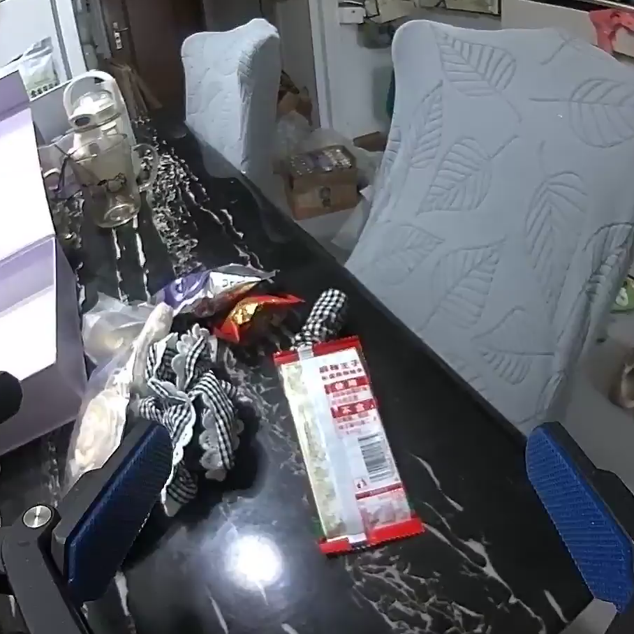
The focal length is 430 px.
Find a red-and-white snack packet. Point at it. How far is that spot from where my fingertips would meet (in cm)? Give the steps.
Where the fingertips would meet: pixel (353, 414), depth ≈ 12.9 cm
Red-and-white snack packet: pixel (364, 505), depth ≈ 22.4 cm
Ahead = object depth - fingertip depth = 22.4 - 12.9 = 9.5 cm
Right of the fingertips ≈ 0.7 cm
Down from the fingertips ≈ 8.3 cm
Straight-line distance = √(ahead² + right² + down²) = √(9.5² + 0.7² + 8.3²) = 12.6 cm
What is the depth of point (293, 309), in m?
0.371
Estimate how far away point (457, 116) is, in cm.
53.6
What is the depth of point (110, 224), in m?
0.516
